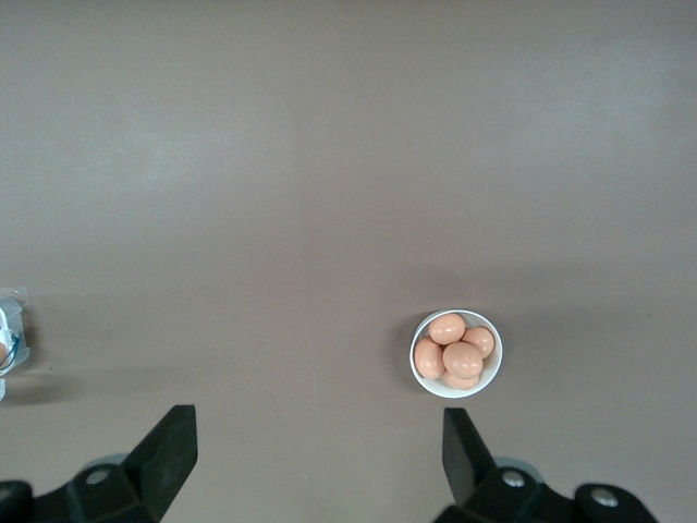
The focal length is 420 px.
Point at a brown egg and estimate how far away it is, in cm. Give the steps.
Pixel: (463, 360)
Edges: (443, 360), (481, 360)
Apparent size = 481 − 443 = 38 px
Real size ≈ 4.5 cm
Depth = focal length × real size ÷ apparent size = 420 × 4.5 ÷ 38 = 49.7 cm
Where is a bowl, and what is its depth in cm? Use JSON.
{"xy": [437, 387], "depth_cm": 54.9}
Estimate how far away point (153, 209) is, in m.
0.54
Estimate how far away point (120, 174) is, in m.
0.54
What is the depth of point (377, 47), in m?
0.52
